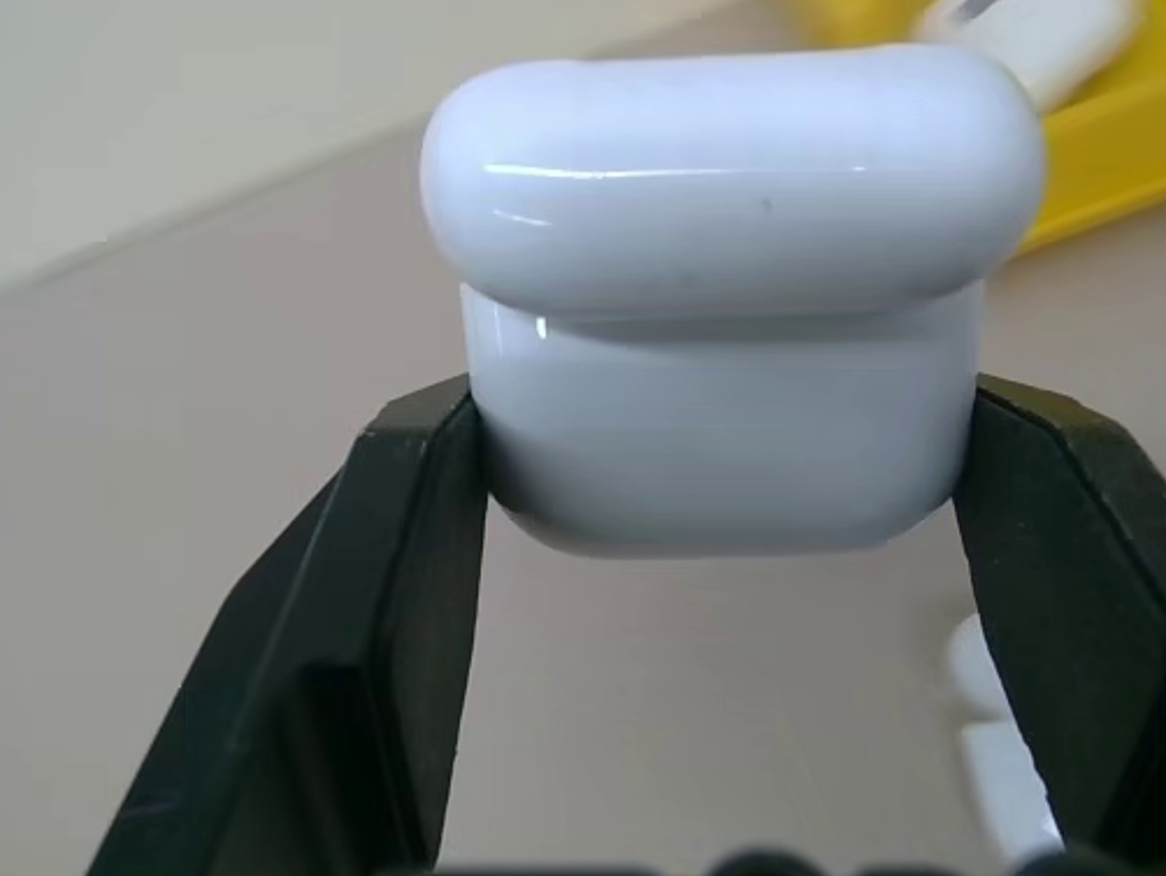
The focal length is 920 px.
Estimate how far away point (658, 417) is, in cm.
8.3
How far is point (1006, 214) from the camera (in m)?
0.071
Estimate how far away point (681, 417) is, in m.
0.083
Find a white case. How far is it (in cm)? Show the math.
Pixel: (732, 319)
Opposite edges: (466, 316), (981, 291)
Size in pixels = sqrt((981 - 466)**2 + (316 - 291)**2) = 516 px
Real size ~ 4.6 cm
Depth = focal length * real size / size in pixels = 920 * 4.6 / 516 = 8.2 cm
